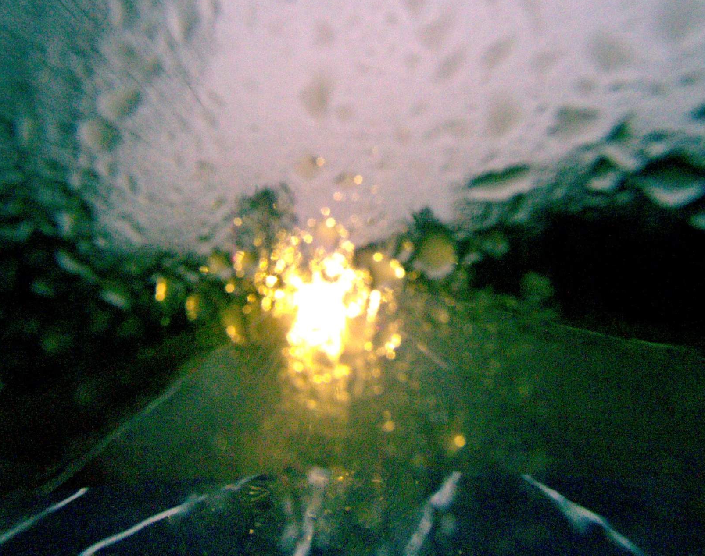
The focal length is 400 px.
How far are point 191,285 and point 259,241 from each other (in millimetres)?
23154

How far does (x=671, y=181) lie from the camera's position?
41.2ft

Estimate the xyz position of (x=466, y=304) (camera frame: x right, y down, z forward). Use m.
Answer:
(4.58, 1.11, 16.84)

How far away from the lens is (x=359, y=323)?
480 inches

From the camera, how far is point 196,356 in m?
8.04

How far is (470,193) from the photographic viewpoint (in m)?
42.5

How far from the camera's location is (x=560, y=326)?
1079cm

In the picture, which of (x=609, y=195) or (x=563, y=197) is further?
(x=563, y=197)

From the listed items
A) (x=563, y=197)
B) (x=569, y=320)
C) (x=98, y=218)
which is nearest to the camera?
(x=98, y=218)

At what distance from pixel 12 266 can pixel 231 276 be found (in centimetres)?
1291

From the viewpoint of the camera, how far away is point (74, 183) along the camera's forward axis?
7.60m

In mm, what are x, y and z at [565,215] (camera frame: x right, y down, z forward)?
(9048, -2670, 17930)

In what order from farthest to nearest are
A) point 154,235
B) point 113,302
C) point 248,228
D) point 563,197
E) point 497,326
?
point 248,228 > point 563,197 > point 154,235 > point 497,326 > point 113,302

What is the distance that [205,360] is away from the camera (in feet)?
24.8

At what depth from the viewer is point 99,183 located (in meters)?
9.35

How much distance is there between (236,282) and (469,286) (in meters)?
17.1

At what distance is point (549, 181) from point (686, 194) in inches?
360

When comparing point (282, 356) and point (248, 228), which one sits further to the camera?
point (248, 228)

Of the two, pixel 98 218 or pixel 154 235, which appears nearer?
pixel 98 218

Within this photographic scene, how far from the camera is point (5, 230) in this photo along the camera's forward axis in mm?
6533

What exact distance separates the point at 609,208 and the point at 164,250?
52.4 feet

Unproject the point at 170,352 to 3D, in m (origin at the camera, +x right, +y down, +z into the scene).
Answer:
(-3.78, 1.53, 7.97)

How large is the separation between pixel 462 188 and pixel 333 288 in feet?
82.0
